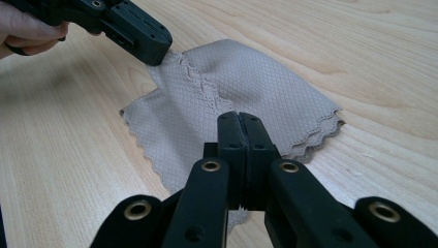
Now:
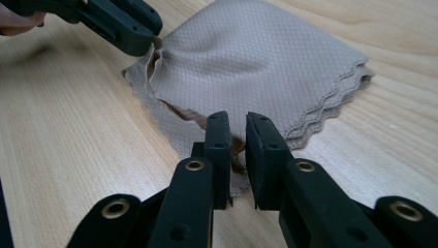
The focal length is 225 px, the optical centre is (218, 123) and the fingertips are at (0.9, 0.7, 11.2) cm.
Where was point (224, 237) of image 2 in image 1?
out of view
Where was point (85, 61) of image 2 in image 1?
[86, 97]
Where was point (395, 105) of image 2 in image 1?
[360, 154]
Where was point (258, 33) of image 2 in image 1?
[252, 69]
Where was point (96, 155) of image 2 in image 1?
[93, 191]
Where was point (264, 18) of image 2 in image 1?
[258, 58]
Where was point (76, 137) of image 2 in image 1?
[75, 173]
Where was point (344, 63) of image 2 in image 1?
[324, 107]
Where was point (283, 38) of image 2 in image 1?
[273, 79]
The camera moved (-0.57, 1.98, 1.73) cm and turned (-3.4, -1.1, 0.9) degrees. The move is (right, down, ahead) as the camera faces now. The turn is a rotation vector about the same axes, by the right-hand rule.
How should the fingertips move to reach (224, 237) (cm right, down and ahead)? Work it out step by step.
In image 1: out of view, so can't triangulate
Depth by eye ≈ 10.8 cm
Right of the camera = (x - centre x) * depth / focal length = (224 - 218) * 10.8 / 225 = 0.3 cm
Down from the camera = (y - centre y) * depth / focal length = (237 - 123) * 10.8 / 225 = 5.5 cm
From the fingertips = (right, down, depth) - fingertips = (0.3, 5.5, 10.8) - (0.9, 0.7, 11.2) = (-0.6, 4.8, -0.4) cm
Would the fingertips close on that exact spot? no
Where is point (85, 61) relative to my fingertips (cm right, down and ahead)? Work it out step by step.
In image 1: (86, 97)
Lens distortion: small
Corrected for the turn = (86, 97) rotated by (3.4, 1.1, -0.9) degrees = (90, 86)
Parallax in y = 86 - 61 = 25 px
Pixels from centre = 86 - 123 = -37 px
Depth = (focal length * move down - pixels from centre * move ahead) / parallax = (225 * 1.98 - (-37) * 1.73) / 25 = (445.5 - (-64.01)) / 25 = 509.51 / 25 = 20.4 cm
Right of the camera ≈ -12.2 cm
Down from the camera ≈ -5.7 cm
From the fingertips = (right, down, depth) - fingertips = (-12.2, -5.7, 20.4) - (0.9, 0.7, 11.2) = (-13.1, -6.4, 9.2) cm
Would the fingertips close on that exact spot? no
